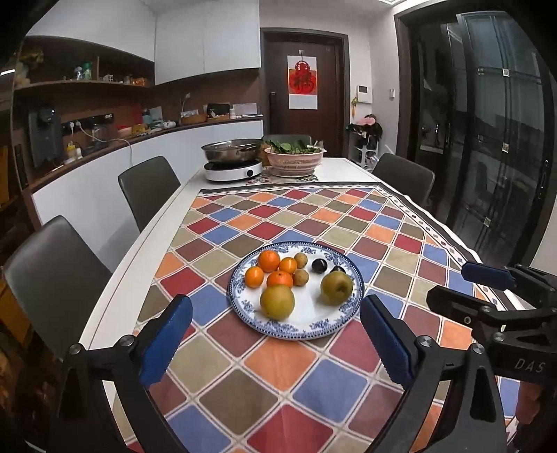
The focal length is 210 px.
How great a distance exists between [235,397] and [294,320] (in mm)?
133

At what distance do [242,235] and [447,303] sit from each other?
0.433m

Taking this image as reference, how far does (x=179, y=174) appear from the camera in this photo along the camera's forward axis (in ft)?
6.152

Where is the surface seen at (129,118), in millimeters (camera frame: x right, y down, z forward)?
(-1434, -1154, 1492)

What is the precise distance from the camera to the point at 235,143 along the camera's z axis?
914 mm

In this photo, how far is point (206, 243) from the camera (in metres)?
0.463

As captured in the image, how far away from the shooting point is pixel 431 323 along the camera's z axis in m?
0.252

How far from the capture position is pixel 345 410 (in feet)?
0.562

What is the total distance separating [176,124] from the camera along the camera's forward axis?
1807 millimetres

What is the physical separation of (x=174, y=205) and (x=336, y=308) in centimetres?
60.2

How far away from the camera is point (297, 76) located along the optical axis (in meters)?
1.894

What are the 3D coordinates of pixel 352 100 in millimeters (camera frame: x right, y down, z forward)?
(843, -1510, 1915)

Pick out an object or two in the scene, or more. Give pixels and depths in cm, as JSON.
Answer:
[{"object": "blue-and-white plate", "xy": [313, 329], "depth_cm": 26.2}, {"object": "white induction cooker", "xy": [232, 170], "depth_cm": 77.5}, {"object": "steel pan", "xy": [232, 150], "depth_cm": 75.2}, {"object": "checked cloth", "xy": [279, 369], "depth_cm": 22.5}]

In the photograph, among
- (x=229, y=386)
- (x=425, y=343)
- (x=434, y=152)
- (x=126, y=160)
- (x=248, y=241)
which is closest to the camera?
(x=425, y=343)

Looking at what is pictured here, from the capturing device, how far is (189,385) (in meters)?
0.200

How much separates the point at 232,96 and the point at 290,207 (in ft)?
6.102

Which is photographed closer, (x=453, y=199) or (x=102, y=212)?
(x=102, y=212)

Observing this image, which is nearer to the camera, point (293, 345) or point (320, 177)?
point (293, 345)
